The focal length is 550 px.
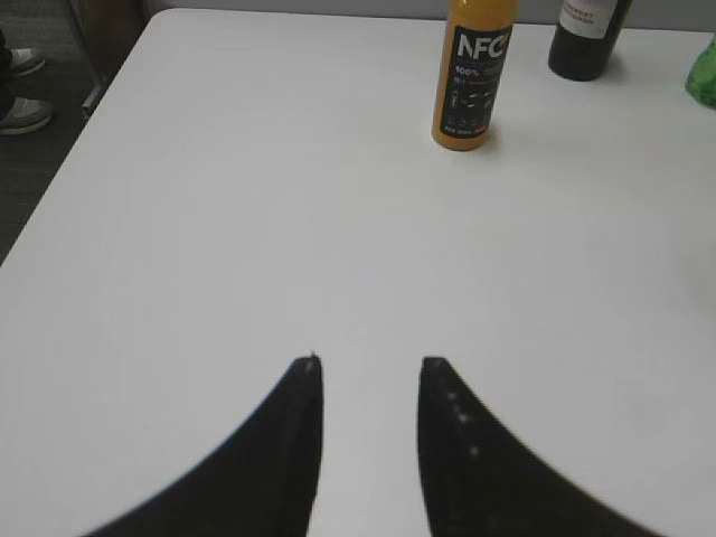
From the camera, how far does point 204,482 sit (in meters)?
0.07

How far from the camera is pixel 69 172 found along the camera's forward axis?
513 millimetres

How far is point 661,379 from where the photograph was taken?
1.203ft

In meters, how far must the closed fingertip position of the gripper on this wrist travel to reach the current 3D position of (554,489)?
0.05

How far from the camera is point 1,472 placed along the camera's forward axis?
33.6 cm

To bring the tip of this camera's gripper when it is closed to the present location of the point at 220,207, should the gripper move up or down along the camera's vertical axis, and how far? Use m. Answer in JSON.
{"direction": "up", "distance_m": 0.072}

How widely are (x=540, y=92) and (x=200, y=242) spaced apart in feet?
1.24

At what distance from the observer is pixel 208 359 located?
0.38m

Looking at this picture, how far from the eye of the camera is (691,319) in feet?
1.30

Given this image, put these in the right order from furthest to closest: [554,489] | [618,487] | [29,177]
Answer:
[29,177], [618,487], [554,489]

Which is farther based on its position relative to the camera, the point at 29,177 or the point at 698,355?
the point at 29,177

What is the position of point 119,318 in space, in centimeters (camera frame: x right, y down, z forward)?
(-17.9, 4.8, 40.8)

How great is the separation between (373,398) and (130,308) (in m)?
0.20

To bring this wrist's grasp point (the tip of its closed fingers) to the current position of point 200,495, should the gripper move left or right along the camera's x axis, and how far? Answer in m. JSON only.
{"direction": "left", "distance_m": 0.022}

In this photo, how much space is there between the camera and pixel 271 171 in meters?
0.51

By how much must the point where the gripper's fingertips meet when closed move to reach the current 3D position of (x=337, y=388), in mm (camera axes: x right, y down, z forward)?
(-18, 58, 247)

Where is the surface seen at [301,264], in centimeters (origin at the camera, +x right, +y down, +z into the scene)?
(-4.7, 0.9, 43.6)

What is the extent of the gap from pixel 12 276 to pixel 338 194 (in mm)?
268

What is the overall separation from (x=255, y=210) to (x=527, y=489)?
0.42m

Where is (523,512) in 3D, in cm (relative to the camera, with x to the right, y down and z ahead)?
(1.9, 3.1, 6.5)

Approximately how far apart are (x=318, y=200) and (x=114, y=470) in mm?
255

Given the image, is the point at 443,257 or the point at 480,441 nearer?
the point at 480,441

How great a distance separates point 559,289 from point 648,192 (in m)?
0.14

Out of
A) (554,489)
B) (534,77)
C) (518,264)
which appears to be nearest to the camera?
(554,489)

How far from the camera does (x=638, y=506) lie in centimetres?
31.7

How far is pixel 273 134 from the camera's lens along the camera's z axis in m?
0.54

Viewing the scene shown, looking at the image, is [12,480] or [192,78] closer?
[12,480]
